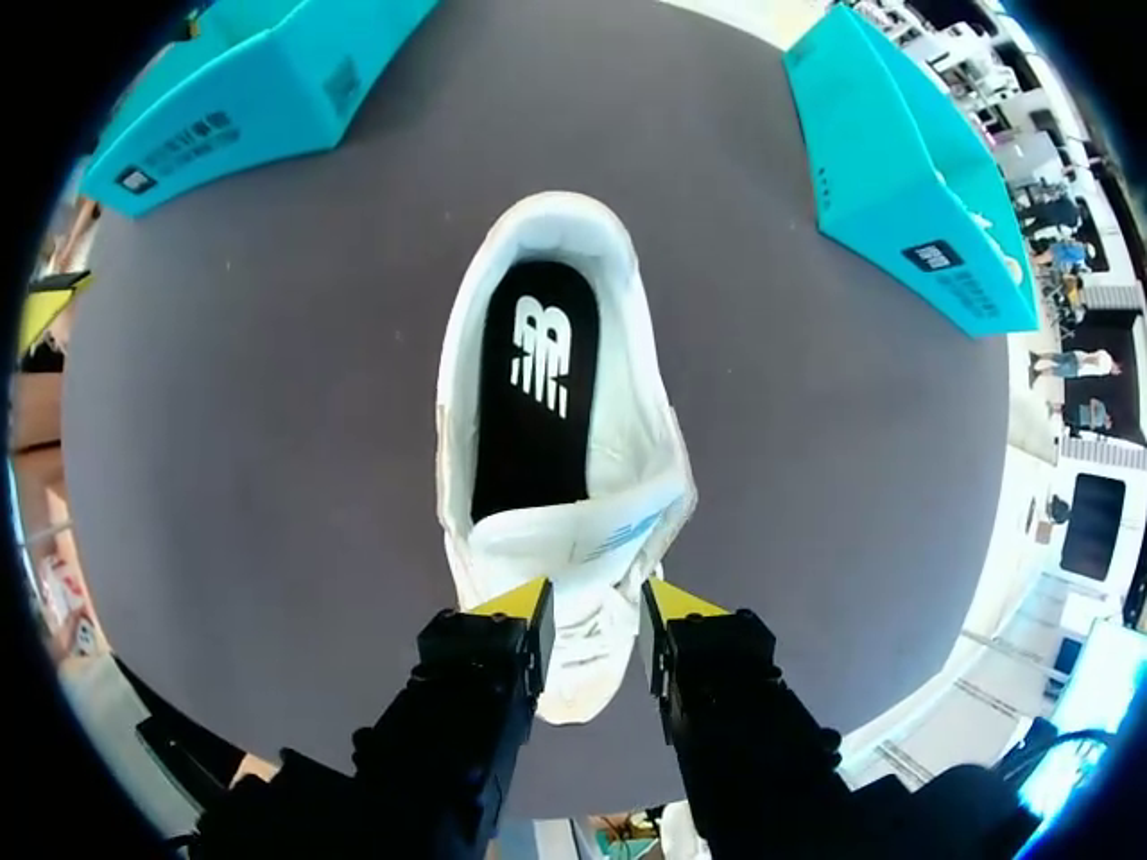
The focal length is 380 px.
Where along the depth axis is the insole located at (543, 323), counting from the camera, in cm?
17.9 cm.

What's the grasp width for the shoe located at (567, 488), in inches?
3.7 in.

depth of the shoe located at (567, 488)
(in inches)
7.7 in.

